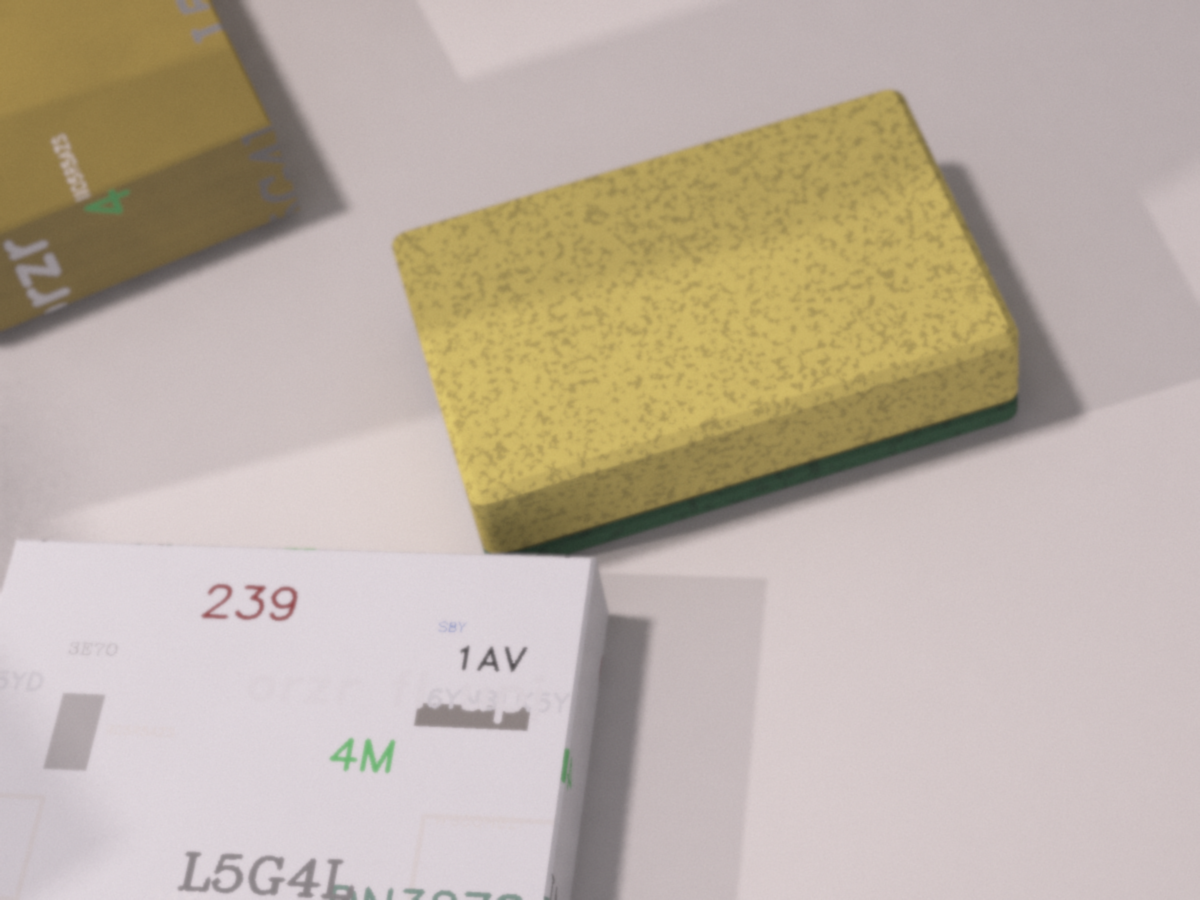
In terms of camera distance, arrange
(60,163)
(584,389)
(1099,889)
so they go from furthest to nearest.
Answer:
(60,163) > (584,389) > (1099,889)

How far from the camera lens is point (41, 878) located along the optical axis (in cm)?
46.0

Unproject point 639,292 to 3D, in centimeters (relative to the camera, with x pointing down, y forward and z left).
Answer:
(-3.1, 51.1, -0.8)

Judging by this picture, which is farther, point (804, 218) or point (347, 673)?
point (804, 218)

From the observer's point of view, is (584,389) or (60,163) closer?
(584,389)

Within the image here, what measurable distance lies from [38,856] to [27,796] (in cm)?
1.3

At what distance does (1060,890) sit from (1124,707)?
39 millimetres

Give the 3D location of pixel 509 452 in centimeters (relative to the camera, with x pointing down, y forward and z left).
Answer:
(0.0, 49.2, 1.7)

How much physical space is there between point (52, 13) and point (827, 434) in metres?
0.201

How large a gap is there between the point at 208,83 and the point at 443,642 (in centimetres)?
14.7

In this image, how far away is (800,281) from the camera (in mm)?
507

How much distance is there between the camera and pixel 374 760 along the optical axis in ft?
1.526

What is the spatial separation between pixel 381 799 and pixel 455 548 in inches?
2.73

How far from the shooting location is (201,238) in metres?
0.561

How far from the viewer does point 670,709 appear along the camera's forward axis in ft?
1.599

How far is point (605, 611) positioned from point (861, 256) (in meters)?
0.086

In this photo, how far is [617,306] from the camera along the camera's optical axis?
0.509 meters

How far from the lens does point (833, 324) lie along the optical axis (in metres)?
0.500

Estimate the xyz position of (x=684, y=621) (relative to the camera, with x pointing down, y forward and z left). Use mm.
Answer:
(33, 498, -16)

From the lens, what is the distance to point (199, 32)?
0.562m

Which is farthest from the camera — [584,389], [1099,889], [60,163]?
[60,163]

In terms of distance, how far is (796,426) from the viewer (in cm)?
49.6
